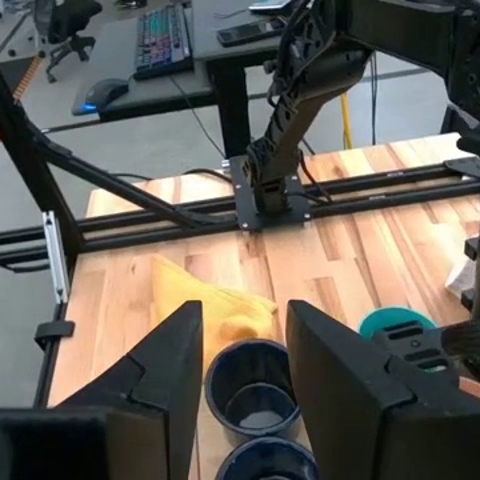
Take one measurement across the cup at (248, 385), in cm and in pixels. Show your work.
Real size ≈ 9.8 cm
Endpoints: (239, 341), (259, 436)
Size in pixels = √((259 − 239)² + (436 − 341)²) = 97 px
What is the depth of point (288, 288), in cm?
66.8
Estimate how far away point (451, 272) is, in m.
0.64
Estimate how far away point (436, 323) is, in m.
0.59
